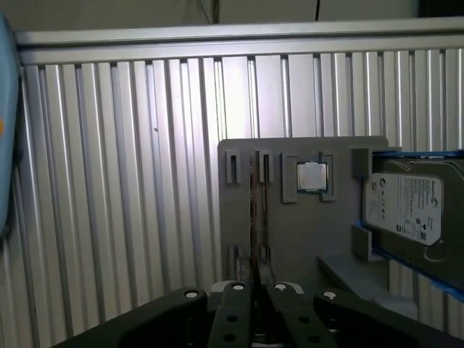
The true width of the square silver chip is 0.033 m.
